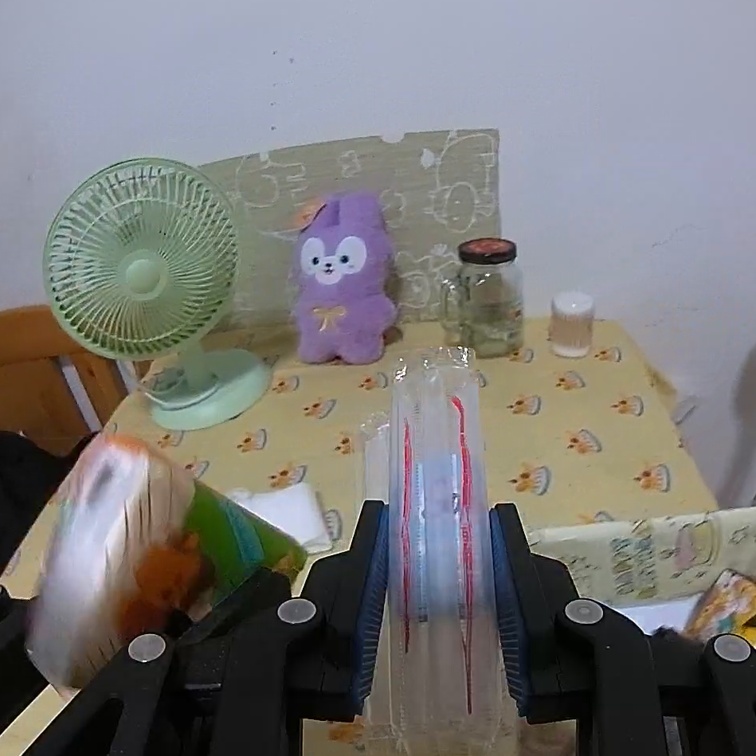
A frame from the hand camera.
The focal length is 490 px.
- Suppose a detector swapped the horizontal pixel positions of the purple plush rabbit and the green fan, with x growing rightward. Would the x-value it gives the purple plush rabbit be too small or too large?
A. too small
B. too large
- A
- The green fan is not as close as the purple plush rabbit to which side edge of the photo, left or right?
A. right
B. left
- A
- If you ran a tape measure from the lens to each object, which of the purple plush rabbit or the green fan would give the larger reading?
A. the green fan
B. the purple plush rabbit
- B
- Suppose a sound pulse were emitted from the camera. Which would it hit later, the purple plush rabbit or the green fan?
A. the green fan
B. the purple plush rabbit
- B
